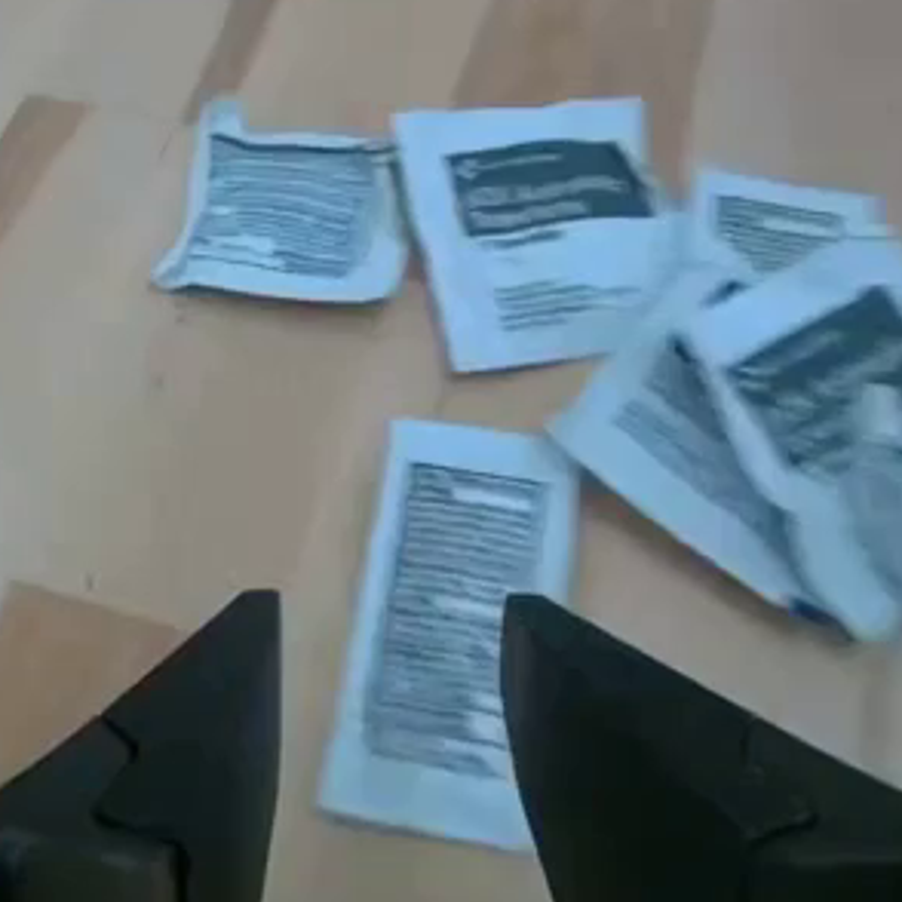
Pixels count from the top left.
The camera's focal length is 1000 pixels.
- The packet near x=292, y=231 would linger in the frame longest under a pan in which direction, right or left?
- left
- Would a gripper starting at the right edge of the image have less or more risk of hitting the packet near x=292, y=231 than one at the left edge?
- less
